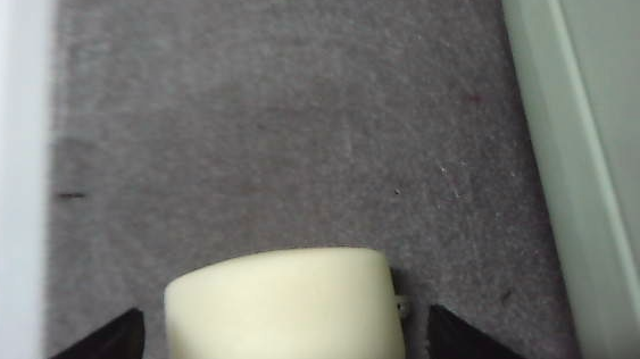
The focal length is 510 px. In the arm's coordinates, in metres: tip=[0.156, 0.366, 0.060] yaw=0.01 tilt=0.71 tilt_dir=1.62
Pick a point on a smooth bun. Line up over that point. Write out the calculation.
Smooth bun: pixel (284, 326)
Going straight down, the gripper lands at: (289, 324)
Gap right in the image ≈ -0.001 m
Gap up in the image ≈ -0.001 m
Image right, in the arm's axes = (cos(yaw), sin(yaw)) = (cos(0.01), sin(0.01)) = (1.000, 0.010)
Image up, in the arm's axes = (-sin(yaw), cos(yaw)) = (-0.010, 1.000)
Move = gap right · image right + gap up · image up = -0.001 · (1.000, 0.010) + (-0.001) · (-0.010, 1.000) = (-0.001, -0.001) m
New position = tip + move = (0.156, 0.366) + (-0.001, -0.001) = (0.155, 0.365) m
Distance to move = √((-0.001)² + (-0.001)²) = 0.001 m
Lined up already (within 0.02 m)? 0.001 < 0.02, so yes
